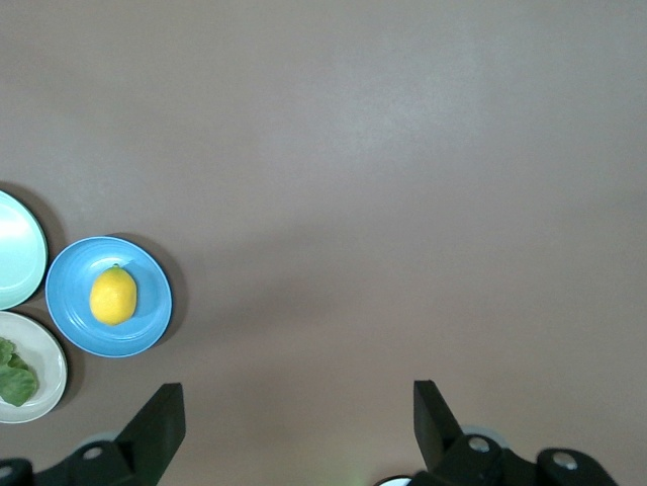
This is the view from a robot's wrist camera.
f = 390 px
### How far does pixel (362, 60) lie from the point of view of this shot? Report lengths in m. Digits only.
0.552

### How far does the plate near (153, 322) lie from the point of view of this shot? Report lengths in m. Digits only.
0.621

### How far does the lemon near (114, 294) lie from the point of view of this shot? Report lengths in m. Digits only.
0.566

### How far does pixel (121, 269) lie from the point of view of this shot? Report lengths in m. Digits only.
0.593

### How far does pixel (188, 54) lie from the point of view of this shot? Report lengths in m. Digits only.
0.555

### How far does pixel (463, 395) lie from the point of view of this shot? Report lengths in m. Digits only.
0.651

